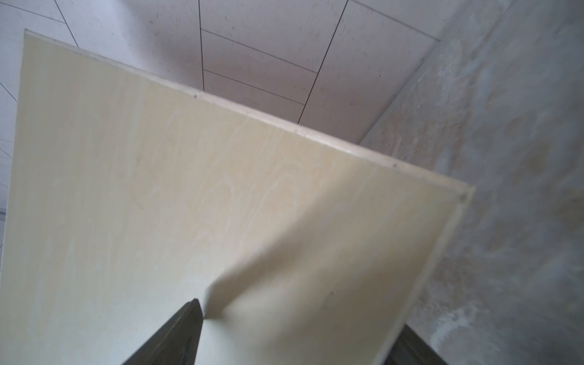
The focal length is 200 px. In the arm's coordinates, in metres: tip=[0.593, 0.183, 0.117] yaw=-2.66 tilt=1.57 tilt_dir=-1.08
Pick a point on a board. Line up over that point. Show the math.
Board: pixel (175, 196)
Where the gripper would land: (285, 308)
Offset right in the picture ≈ 0.032 m (measured in the arm's xy plane; from this camera angle, the point appears left of the landing spot)
Offset up in the picture ≈ 0.015 m
Picture right, in the arm's axes = (cos(yaw), sin(yaw)) = (cos(-2.66), sin(-2.66)) = (-0.886, -0.463)
Picture up, in the arm's axes = (-sin(yaw), cos(yaw)) = (0.463, -0.886)
Move = offset right · picture right + offset up · picture up = 0.032 · (-0.886, -0.463) + 0.015 · (0.463, -0.886) = (-0.021, -0.028) m
Goal = tip + move = (0.593, 0.183) + (-0.021, -0.028) = (0.572, 0.155) m
Length of the move = √((-0.021)² + (-0.028)²) = 0.035 m
Lined up before the move (within 0.02 m)? 0.035 ≥ 0.02, so no
